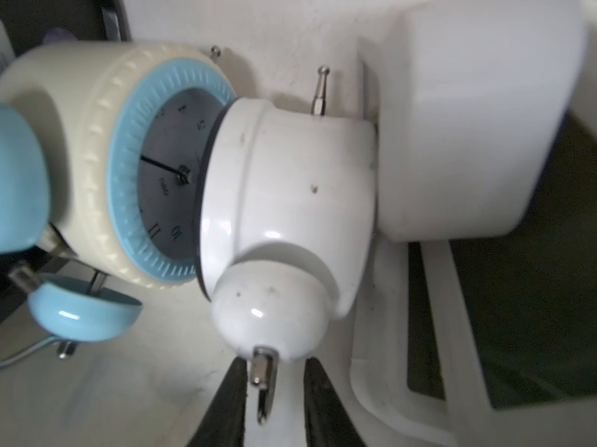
more distant: point (483, 44) or point (380, 393)	point (380, 393)
Euclidean distance point (247, 59) to point (229, 213)	0.09 m
farther target (point (247, 59), point (451, 372))	point (247, 59)
depth of point (231, 132)	0.07 m
deeper of point (229, 213) and point (300, 402)	point (300, 402)
